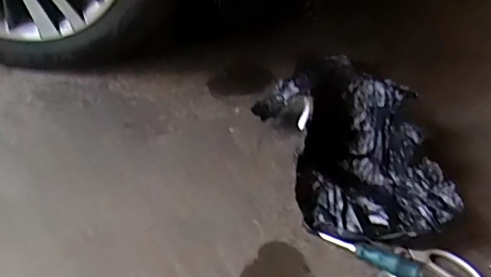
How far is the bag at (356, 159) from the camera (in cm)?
84.5
